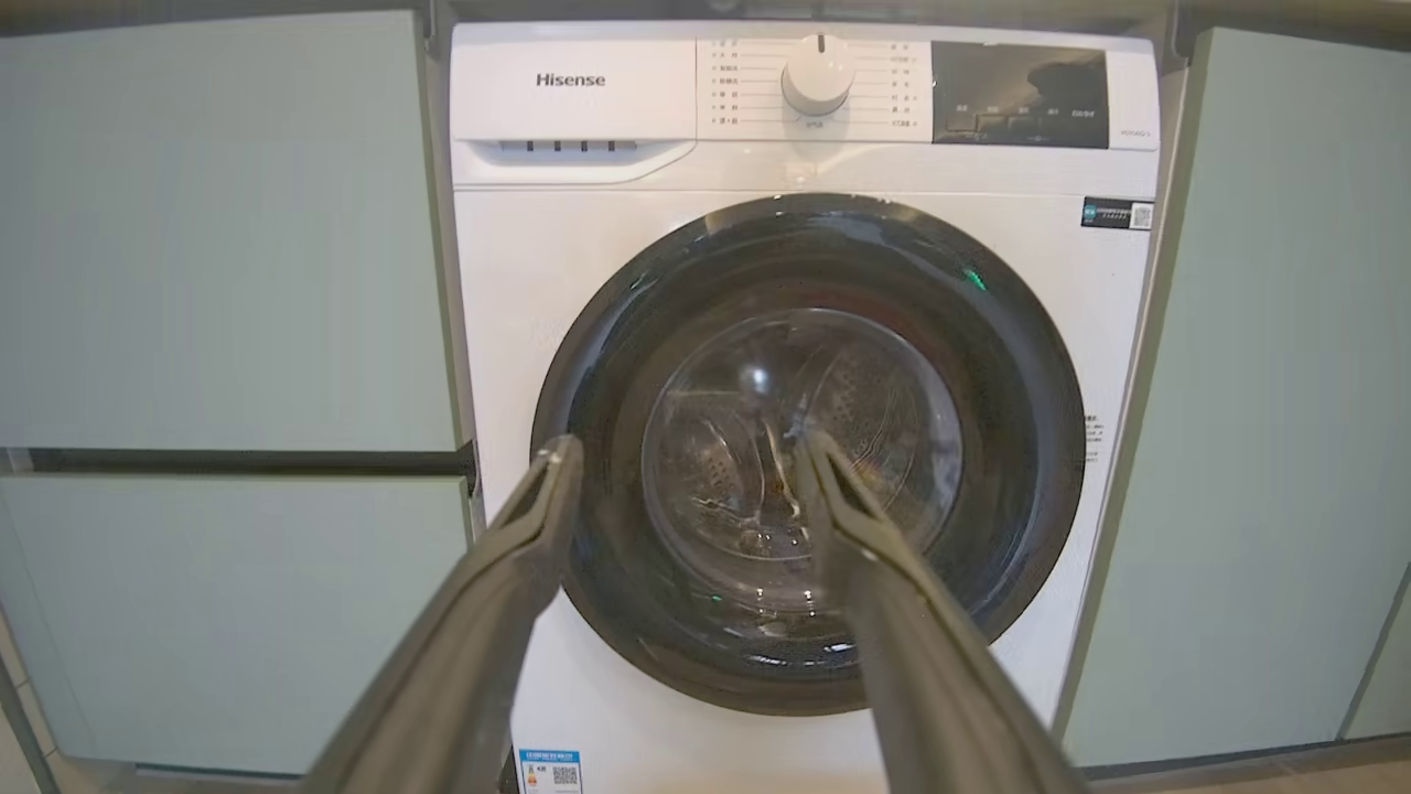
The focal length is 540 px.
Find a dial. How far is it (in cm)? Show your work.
Pixel: (820, 70)
Endpoints: (786, 64), (851, 86)
Span in pixels = sqrt((851 - 786)^2 + (86 - 64)^2) = 69 px
Physical span: about 5.4 cm
Distance from the camera = focal length * physical span / span in pixels = 540 * 5.4 / 69 = 42.3 cm
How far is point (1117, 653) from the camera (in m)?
0.581
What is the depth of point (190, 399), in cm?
47.9
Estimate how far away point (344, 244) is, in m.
0.447
